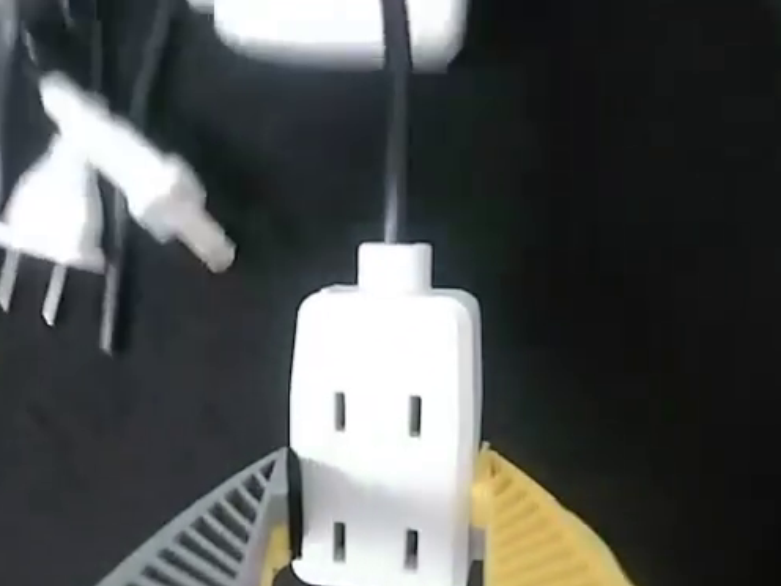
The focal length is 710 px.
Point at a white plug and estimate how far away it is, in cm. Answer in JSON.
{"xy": [388, 389], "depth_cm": 11.9}
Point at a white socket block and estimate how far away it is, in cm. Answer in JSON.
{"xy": [279, 27], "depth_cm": 14.3}
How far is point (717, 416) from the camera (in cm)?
15.3
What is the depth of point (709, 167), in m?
0.149
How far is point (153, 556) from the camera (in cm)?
9.7
